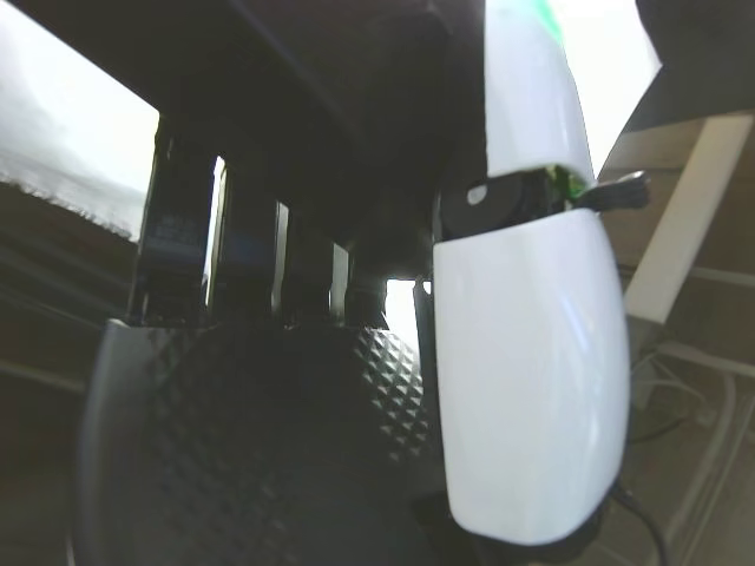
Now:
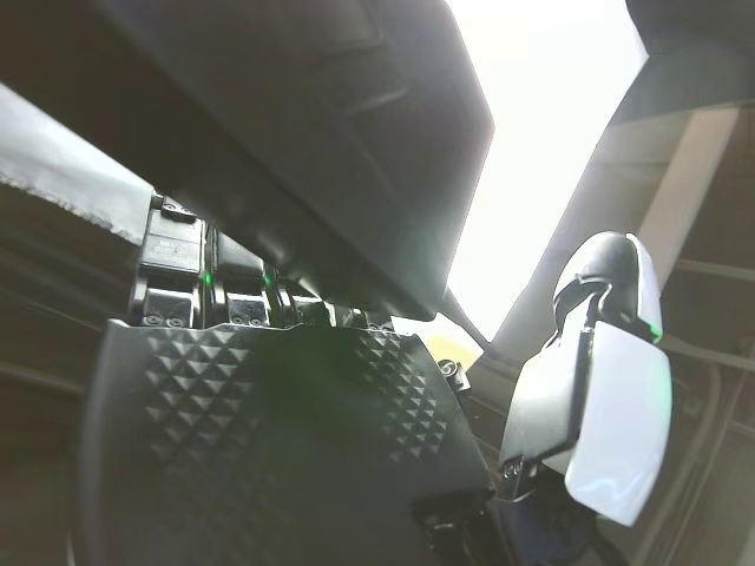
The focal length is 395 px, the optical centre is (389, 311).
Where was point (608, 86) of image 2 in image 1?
[621, 94]
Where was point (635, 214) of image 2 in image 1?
[648, 220]
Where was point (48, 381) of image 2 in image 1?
[66, 384]
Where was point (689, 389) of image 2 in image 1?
[703, 398]
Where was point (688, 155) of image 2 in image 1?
[703, 160]
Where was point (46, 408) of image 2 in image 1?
[63, 410]
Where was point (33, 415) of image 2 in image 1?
[50, 417]
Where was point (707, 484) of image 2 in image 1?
[721, 495]
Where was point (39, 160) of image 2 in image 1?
[61, 172]
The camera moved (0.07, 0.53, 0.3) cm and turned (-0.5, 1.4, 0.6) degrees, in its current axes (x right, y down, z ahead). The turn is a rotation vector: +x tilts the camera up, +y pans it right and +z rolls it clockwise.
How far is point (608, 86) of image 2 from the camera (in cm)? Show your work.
Match in image 1: (621, 94)
Lens distortion: small
With the camera's turn undone = (621, 94) rotated by (0.5, -1.4, -0.6) degrees = (607, 90)
Shift in y = 90 - 86 = 4 px, too small to triangulate
Estimated depth ≈ 69.5 cm
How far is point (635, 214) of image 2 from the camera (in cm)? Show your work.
Match in image 1: (648, 220)
Lens distortion: small
With the camera's turn undone = (648, 220) rotated by (0.5, -1.4, -0.6) degrees = (634, 215)
Shift in x = 634 - 635 = -1 px, too small to triangulate
Estimated depth ≈ 194.8 cm
